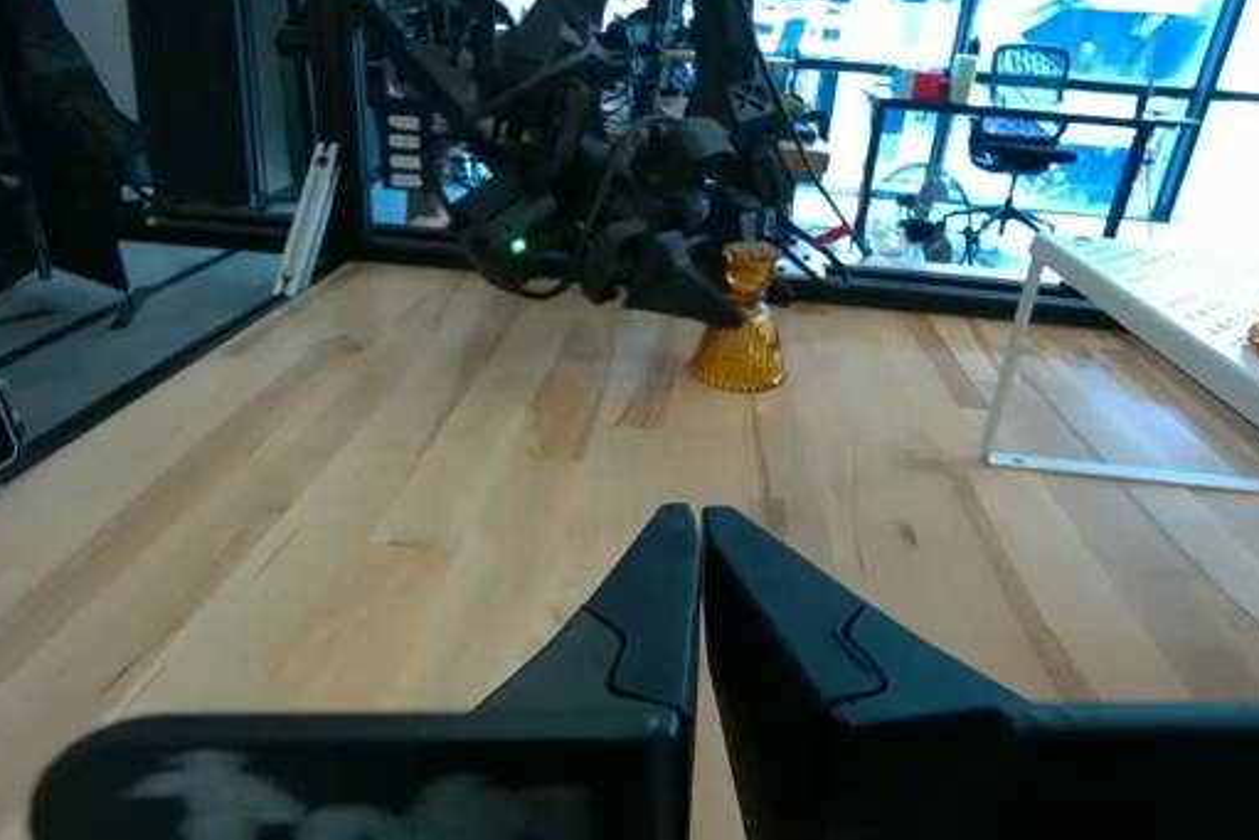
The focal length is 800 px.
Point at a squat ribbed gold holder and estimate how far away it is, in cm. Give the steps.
Pixel: (737, 363)
Edges: (736, 242), (736, 390)
Size in pixels = 390 - 242 = 148 px
Real size ≈ 9.9 cm
Distance from the camera = focal length * real size / size in pixels = 800 * 9.9 / 148 = 53.5 cm
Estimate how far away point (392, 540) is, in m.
0.37
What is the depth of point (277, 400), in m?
0.49
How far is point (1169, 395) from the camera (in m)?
0.59
